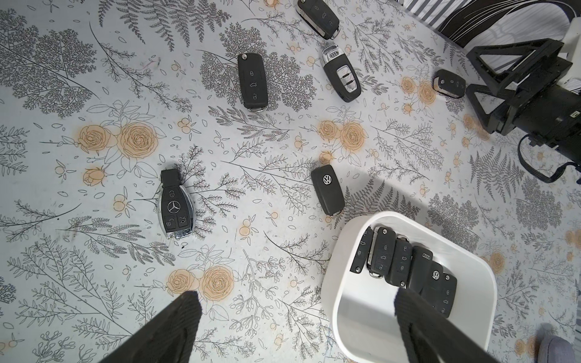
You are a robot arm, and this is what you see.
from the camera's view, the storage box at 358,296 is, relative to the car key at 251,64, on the right.
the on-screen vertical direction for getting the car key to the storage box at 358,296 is down
